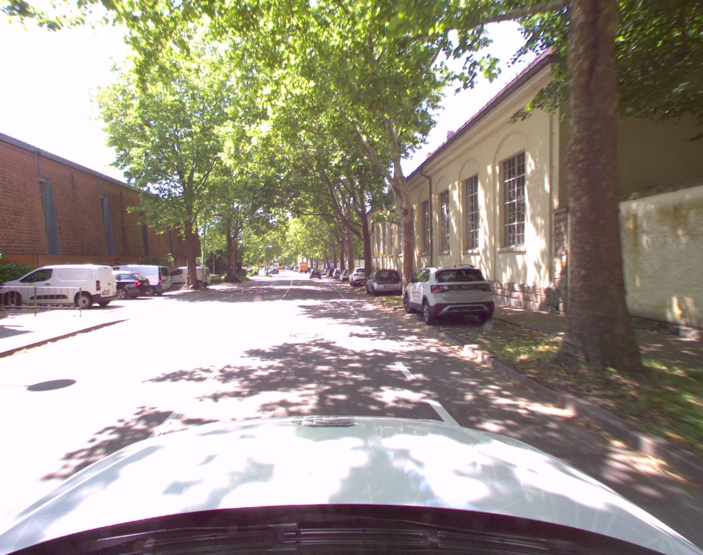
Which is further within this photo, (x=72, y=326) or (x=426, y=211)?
(x=426, y=211)

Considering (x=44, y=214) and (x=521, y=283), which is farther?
(x=44, y=214)

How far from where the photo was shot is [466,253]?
18402mm

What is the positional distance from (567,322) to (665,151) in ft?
32.1

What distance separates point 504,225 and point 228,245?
44.6m

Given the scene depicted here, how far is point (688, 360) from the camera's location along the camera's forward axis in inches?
237

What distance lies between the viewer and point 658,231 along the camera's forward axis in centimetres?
829

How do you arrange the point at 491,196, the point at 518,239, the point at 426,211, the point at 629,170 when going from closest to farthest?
1. the point at 629,170
2. the point at 518,239
3. the point at 491,196
4. the point at 426,211

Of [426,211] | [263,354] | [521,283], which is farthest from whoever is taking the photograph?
[426,211]

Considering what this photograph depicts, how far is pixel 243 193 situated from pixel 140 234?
12.7 metres

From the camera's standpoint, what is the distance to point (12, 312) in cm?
1397

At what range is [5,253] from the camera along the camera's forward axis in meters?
15.6

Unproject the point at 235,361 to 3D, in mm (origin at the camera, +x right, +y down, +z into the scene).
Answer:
(-2034, 1432, 6553)

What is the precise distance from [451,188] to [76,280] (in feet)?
57.5

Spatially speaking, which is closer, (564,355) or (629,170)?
(564,355)

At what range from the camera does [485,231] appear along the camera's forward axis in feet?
53.5

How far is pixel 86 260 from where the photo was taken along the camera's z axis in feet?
75.6

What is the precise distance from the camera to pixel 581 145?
4911mm

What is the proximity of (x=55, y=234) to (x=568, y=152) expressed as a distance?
23.3 metres

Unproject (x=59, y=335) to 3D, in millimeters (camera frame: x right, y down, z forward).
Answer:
(-7098, 1381, 8796)

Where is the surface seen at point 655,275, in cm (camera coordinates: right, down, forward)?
(607, -5, 842)

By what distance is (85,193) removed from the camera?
72.6ft

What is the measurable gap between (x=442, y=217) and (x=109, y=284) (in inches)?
675
